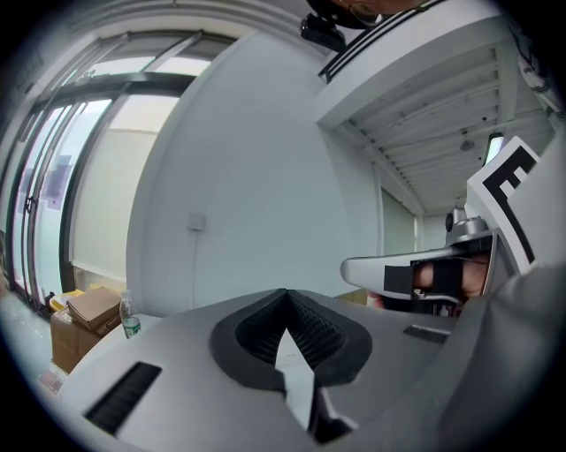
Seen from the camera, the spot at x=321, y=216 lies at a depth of 1.046 m.
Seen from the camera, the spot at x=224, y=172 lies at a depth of 0.711 m.
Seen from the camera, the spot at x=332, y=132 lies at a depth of 1.250 m.
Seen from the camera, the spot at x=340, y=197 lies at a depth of 1.193 m.
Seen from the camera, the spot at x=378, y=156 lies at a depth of 1.580 m.
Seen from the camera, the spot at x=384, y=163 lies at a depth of 1.657 m.
